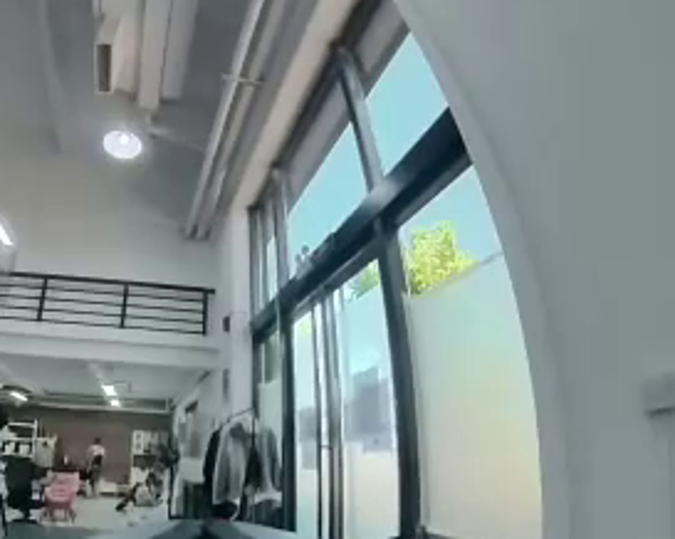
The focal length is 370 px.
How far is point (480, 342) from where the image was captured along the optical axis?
67.78 inches

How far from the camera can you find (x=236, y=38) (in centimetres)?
407.7

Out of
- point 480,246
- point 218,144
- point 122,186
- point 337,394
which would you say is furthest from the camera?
point 122,186

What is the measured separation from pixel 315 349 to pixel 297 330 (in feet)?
1.810

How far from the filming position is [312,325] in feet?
10.399

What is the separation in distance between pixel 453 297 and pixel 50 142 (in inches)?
243.17

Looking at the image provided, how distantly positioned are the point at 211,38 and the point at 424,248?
3675mm

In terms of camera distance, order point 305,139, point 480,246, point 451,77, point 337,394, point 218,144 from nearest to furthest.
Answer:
point 451,77, point 480,246, point 337,394, point 305,139, point 218,144

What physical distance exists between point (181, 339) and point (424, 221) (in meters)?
3.948

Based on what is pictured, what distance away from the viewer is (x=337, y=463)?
8.175 ft

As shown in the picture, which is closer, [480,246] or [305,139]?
[480,246]

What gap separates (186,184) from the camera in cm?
603.2

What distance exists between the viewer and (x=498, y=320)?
5.455 feet

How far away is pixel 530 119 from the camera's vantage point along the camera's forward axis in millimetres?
1256

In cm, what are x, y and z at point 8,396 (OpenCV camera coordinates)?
(-554.0, 206.5, 446.3)

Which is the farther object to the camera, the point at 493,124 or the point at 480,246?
the point at 480,246

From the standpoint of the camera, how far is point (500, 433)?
4.936ft

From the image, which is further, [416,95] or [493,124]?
[416,95]

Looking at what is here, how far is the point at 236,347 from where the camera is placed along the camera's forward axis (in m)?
4.412

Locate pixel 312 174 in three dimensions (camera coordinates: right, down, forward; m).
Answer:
(-0.220, -0.947, 3.794)

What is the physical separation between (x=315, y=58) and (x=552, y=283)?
3.248 meters

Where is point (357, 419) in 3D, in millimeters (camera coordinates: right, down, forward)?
(168, 986, 2436)

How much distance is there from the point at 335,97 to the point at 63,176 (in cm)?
446.3
